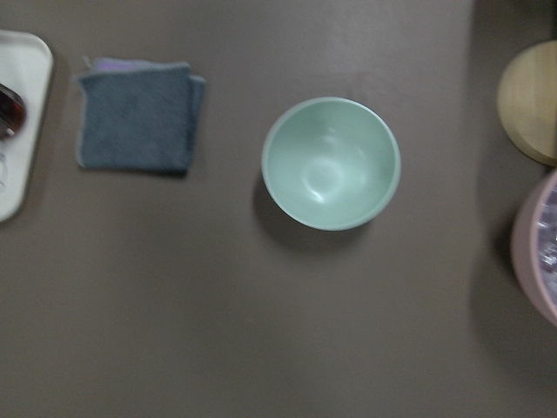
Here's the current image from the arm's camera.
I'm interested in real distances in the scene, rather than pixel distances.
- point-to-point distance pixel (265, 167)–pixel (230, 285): 13.4 centimetres.
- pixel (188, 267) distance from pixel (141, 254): 5.4 centimetres.
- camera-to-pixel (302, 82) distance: 46.7 centimetres.
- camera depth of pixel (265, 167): 41.1 centimetres.
